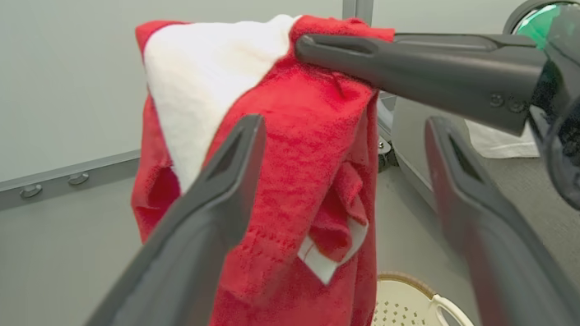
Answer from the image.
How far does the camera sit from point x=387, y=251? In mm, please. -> 727 millimetres
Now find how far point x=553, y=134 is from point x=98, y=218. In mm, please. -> 849 millimetres
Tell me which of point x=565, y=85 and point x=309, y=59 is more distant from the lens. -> point x=309, y=59
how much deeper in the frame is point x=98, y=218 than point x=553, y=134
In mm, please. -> 721 millimetres
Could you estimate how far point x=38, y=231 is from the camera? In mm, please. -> 808 millimetres
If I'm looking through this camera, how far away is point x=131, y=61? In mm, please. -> 742 millimetres
